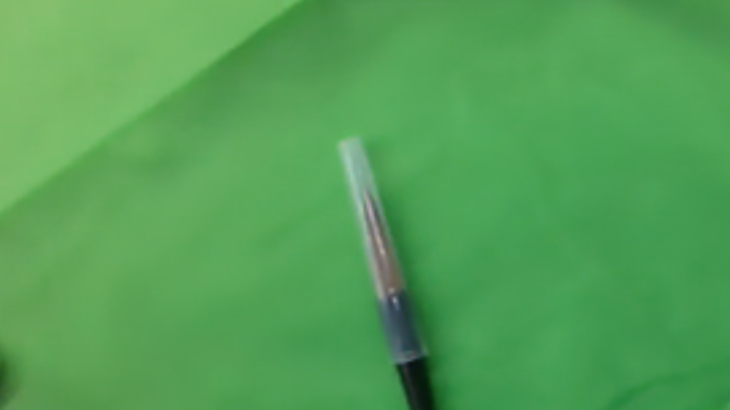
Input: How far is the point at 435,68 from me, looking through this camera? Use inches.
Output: Roughly 14.8 inches from the viewpoint.
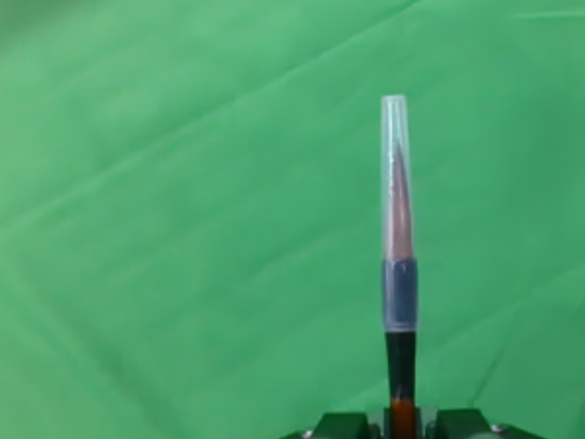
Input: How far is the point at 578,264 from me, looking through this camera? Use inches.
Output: Roughly 19.6 inches from the viewpoint.
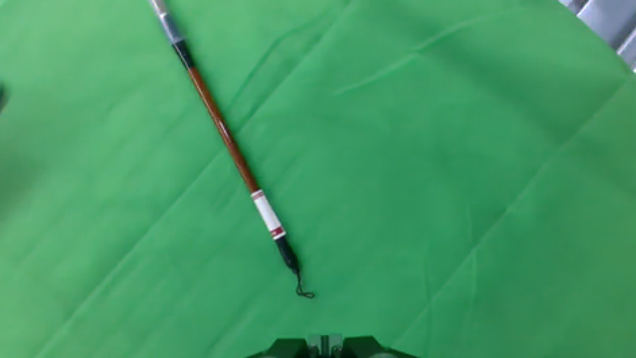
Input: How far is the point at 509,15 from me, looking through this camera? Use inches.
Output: Roughly 17.0 inches from the viewpoint.
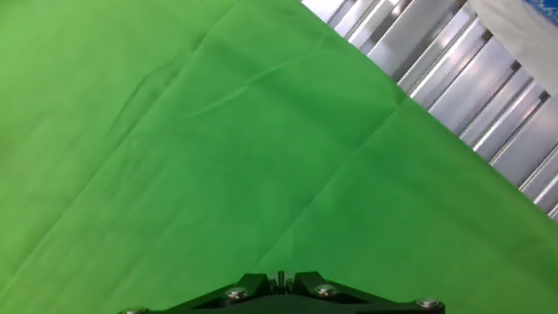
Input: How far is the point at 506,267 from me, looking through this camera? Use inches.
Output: Roughly 17.7 inches from the viewpoint.
